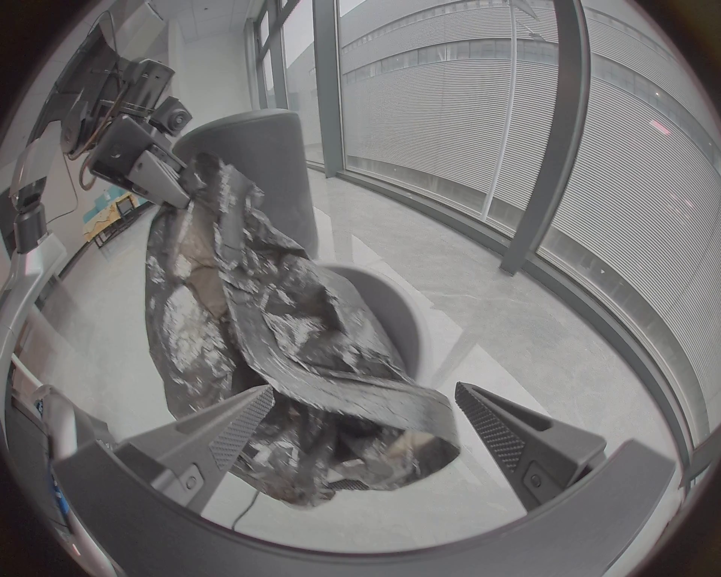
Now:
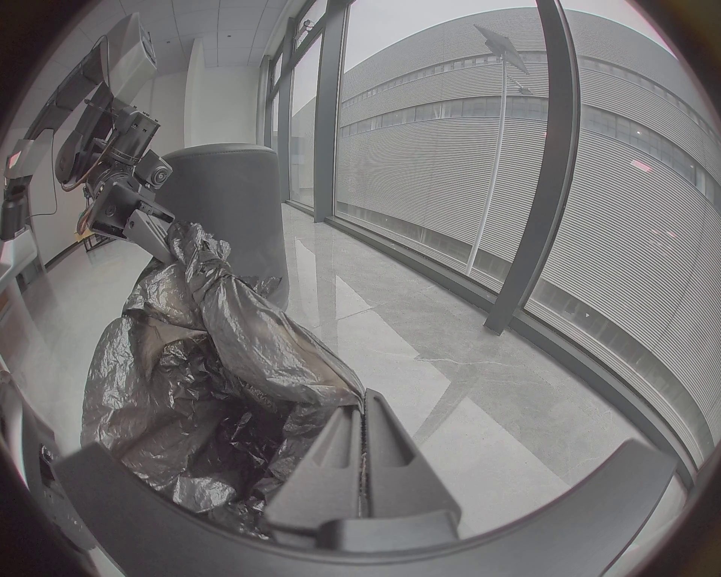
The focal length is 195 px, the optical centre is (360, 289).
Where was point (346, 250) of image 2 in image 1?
[362, 201]
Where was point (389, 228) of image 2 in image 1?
[403, 178]
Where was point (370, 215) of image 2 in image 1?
[383, 166]
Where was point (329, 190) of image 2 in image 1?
[338, 144]
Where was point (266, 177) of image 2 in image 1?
[296, 143]
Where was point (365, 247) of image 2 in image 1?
[380, 197]
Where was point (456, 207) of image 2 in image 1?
[465, 156]
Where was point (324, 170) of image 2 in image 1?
[332, 125]
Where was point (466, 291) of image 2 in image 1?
[476, 234]
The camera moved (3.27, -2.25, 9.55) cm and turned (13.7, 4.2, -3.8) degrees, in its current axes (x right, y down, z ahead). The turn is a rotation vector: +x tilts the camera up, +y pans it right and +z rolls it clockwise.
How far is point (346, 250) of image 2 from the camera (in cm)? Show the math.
Same point in image 1: (362, 201)
Lens distortion: small
Corrected for the turn = (362, 201) rotated by (-13.7, -4.2, 3.8) degrees = (352, 252)
Disparity in x = 352 - 346 = 6 px, too small to triangulate
Estimated depth: about 100.5 cm
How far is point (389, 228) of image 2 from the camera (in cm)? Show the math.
Same point in image 1: (403, 178)
Lens distortion: too large to triangulate
Estimated depth: about 100.4 cm
